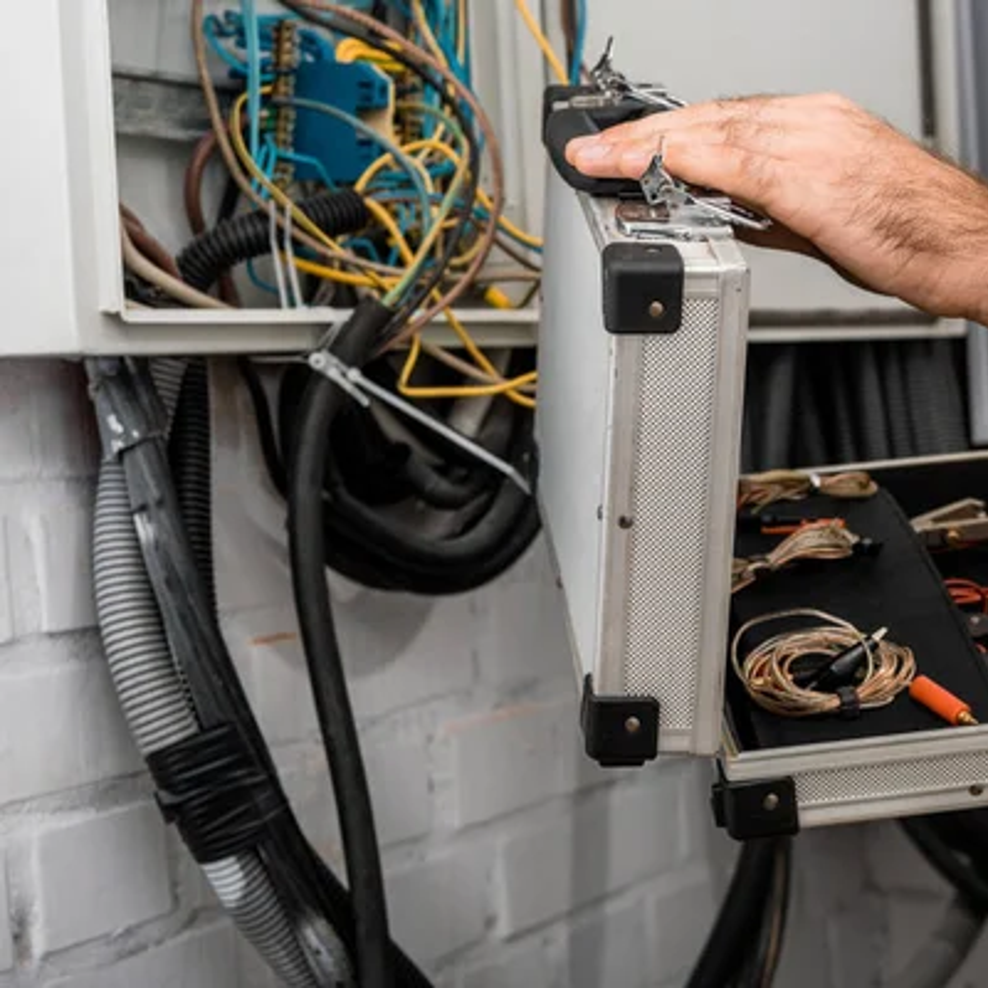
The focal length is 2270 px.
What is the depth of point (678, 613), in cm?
96.7
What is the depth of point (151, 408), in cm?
123.7
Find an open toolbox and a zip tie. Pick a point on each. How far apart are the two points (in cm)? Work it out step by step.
Open toolbox: pixel (962, 633), depth ~ 113.3 cm
Zip tie: pixel (408, 411), depth ~ 133.0 cm
Difference in the image plane ~ 32.7 cm
Depth difference = 133.0 - 113.3 = 19.7 cm
Distance = sqrt(difference in the image plane**2 + depth difference**2) = sqrt(32.7**2 + 19.7**2) = 38.2 cm
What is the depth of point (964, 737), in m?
1.033
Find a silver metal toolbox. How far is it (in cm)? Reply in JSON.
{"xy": [685, 534], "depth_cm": 95.3}
